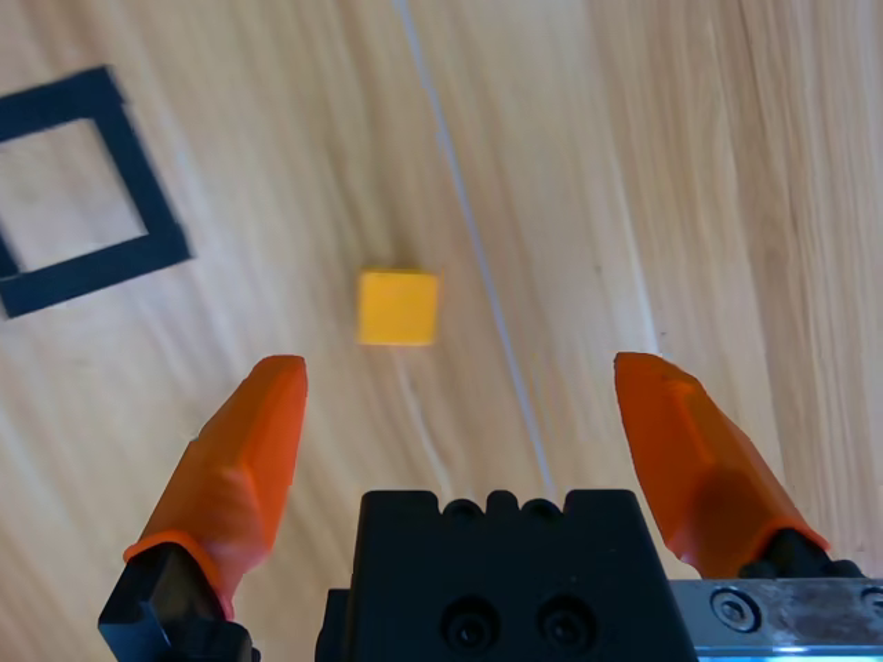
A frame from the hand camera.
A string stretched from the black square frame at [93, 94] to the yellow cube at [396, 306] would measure 7 in.
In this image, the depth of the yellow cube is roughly 11 in.
